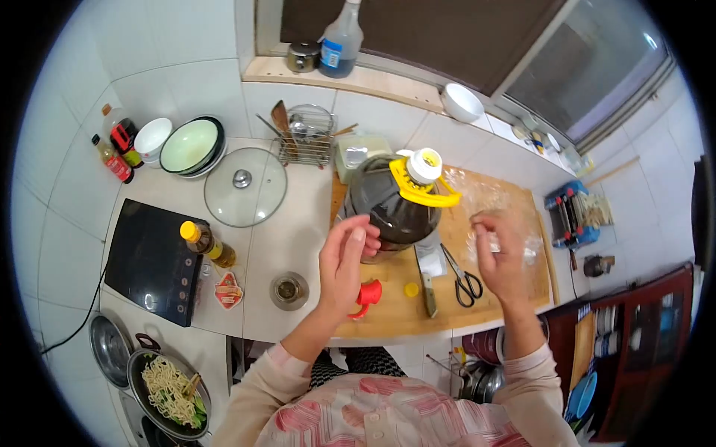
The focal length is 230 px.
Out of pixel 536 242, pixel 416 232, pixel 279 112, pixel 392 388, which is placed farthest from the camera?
pixel 536 242

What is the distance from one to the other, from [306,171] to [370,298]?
40.6 cm

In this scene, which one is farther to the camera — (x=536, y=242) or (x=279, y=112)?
(x=536, y=242)

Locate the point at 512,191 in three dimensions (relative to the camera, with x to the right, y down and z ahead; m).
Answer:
(0.671, -0.100, 0.856)

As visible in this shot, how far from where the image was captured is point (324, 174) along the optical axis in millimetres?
674

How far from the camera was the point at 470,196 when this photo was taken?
2.544ft

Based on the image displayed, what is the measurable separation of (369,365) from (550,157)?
101.7cm

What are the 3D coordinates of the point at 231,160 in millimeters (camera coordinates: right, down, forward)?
(-408, -168, 623)

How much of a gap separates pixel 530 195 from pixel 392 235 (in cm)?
96.8

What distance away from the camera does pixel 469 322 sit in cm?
58.5

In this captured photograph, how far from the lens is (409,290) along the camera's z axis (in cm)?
59.1

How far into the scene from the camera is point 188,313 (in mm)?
398

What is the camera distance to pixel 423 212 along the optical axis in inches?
14.15

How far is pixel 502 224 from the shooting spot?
0.829ft

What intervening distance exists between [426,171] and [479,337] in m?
1.160

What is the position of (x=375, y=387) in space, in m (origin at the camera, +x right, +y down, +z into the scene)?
(0.020, 0.251, 0.261)

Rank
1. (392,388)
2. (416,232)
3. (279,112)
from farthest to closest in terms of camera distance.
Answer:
(279,112) > (416,232) > (392,388)

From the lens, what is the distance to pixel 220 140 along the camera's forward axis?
532mm

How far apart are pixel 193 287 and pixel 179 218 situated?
18.5 centimetres

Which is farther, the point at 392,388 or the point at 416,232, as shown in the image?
the point at 416,232

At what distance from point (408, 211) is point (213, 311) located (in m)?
0.560

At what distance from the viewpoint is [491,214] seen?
269 mm
